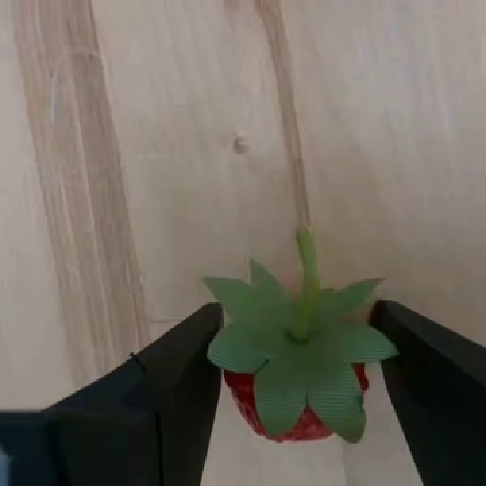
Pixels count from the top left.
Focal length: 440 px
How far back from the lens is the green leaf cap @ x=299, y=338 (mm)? 101mm
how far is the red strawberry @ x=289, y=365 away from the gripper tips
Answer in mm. 15mm
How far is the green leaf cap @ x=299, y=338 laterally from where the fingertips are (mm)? 1mm to the left
